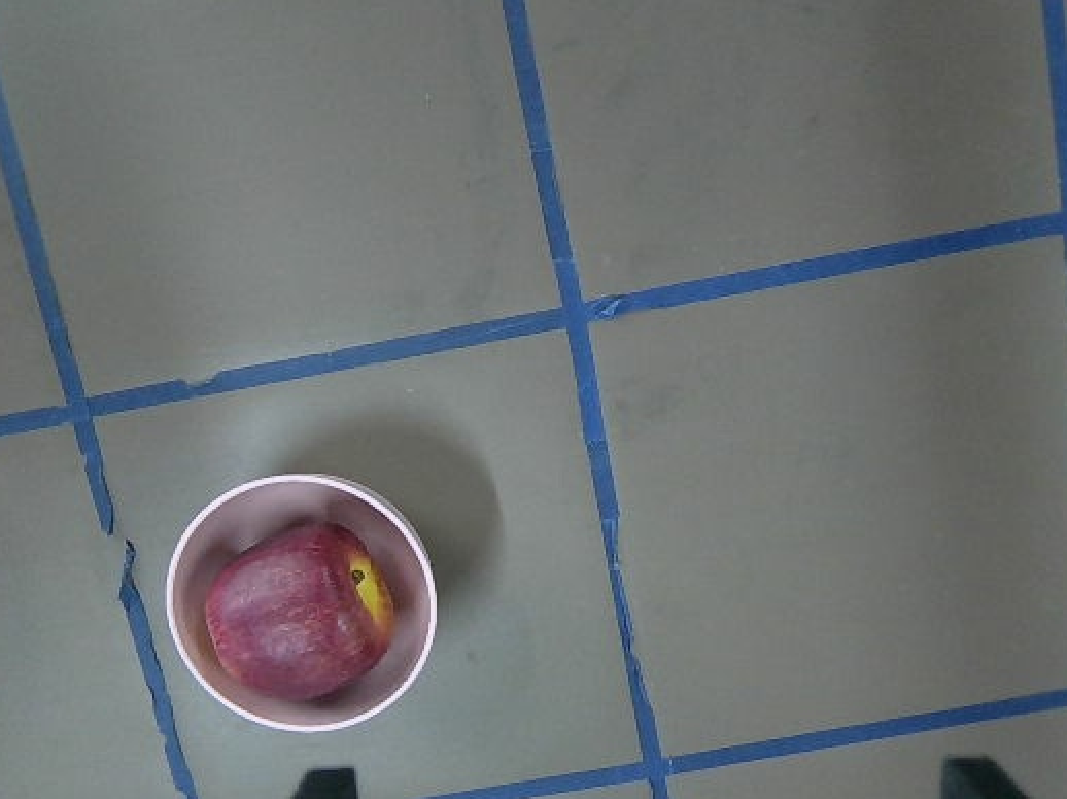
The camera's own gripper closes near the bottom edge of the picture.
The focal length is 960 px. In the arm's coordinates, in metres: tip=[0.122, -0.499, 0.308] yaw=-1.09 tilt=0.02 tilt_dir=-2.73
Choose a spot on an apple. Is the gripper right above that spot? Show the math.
Apple: at (291, 608)
Where the gripper would land: (603, 480)
Gap right in the picture ~ -0.141 m
Gap up in the picture ~ -0.045 m
Picture right, in the arm's axes = (cos(yaw), sin(yaw)) = (cos(-1.09), sin(-1.09)) = (0.462, -0.887)
Picture up, in the arm's axes = (-sin(yaw), cos(yaw)) = (0.887, 0.462)
Move = gap right * picture right + gap up * picture up = -0.141 * (0.462, -0.887) + (-0.045) * (0.887, 0.462) = (-0.105, 0.104) m
New position = tip + move = (0.122, -0.499) + (-0.105, 0.104) = (0.017, -0.395) m
Length of the move = sqrt((-0.105)**2 + 0.104**2) = 0.148 m
Lined up (within 0.02 m)? 0.148 >= 0.02, so no
